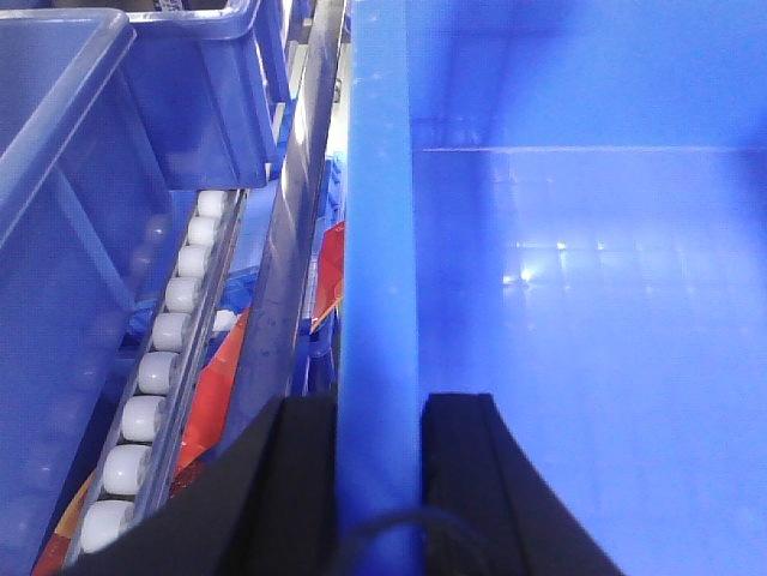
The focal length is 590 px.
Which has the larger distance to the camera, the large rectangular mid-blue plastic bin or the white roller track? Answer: I'd go with the white roller track.
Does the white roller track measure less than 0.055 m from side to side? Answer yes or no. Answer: Yes.
